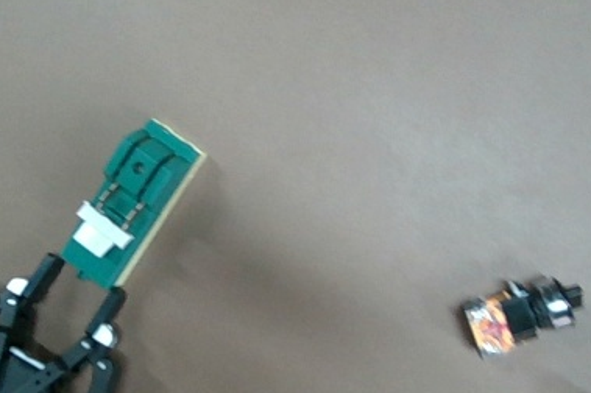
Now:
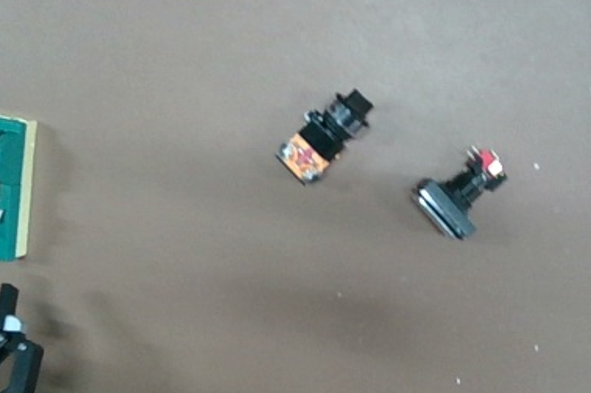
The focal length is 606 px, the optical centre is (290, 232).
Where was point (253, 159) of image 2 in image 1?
[425, 300]
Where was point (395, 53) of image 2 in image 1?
out of view
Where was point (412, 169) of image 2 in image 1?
[584, 381]
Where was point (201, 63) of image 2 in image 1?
[417, 179]
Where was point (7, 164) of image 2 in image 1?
[164, 191]
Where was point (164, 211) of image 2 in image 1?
[301, 308]
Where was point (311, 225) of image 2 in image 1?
[453, 392]
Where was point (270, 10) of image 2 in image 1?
[515, 161]
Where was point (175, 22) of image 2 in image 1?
[410, 126]
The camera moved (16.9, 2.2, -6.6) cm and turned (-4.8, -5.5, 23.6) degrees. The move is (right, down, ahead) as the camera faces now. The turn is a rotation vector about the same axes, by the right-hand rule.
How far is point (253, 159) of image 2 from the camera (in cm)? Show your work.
In image 1: (425, 300)
Lens distortion: small
With the camera's turn undone = (425, 300) rotated by (4.8, 5.5, -23.6) degrees = (492, 178)
Shift in x = 492 - 253 = 239 px
Pixels from centre = 492 - 290 = 202 px
Depth = (focal length × move right - pixels from centre × move ahead) / shift = (606 × 16.9 - 202 × (-6.6)) / 239 = (10241.4 - (-1333.2)) / 239 = 11574.6 / 239 = 48.4 cm
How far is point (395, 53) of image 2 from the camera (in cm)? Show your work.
In image 1: out of view, so can't triangulate
Estimated depth ≈ 45.4 cm
